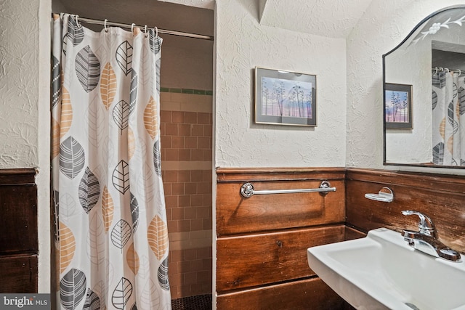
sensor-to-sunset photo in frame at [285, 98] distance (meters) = 1.6
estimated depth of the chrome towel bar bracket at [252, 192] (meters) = 1.5
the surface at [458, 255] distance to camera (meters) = 1.1
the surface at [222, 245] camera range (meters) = 1.5
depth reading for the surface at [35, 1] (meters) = 1.3
